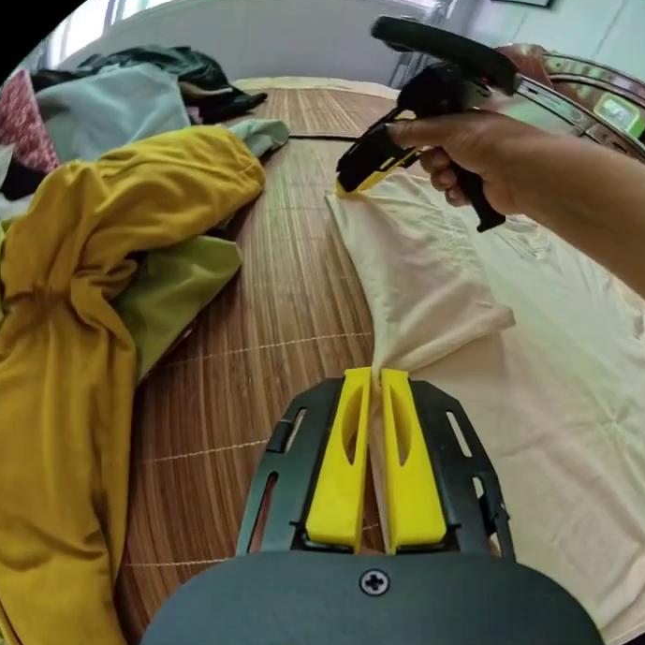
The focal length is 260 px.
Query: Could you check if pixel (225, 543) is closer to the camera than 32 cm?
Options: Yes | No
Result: Yes
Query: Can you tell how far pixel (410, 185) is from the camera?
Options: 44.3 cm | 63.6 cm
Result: 44.3 cm
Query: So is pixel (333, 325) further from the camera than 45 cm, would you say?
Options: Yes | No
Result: No
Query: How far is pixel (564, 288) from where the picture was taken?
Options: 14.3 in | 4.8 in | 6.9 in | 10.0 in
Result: 14.3 in
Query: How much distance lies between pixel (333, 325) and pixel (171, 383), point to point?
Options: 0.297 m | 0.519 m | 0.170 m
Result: 0.170 m
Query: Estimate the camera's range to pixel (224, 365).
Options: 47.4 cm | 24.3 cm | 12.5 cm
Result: 24.3 cm
